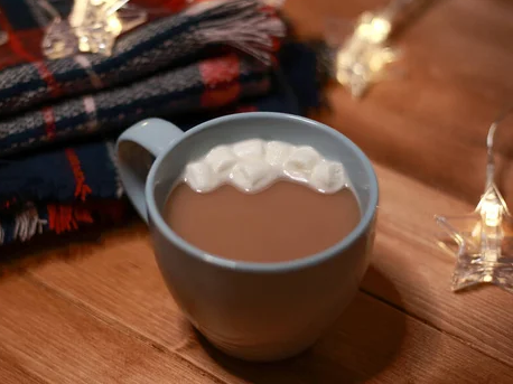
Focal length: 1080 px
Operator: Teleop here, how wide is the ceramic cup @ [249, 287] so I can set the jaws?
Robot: about 101 millimeters
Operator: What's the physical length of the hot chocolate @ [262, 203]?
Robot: about 85 millimeters
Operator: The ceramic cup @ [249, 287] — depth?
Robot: about 442 millimeters
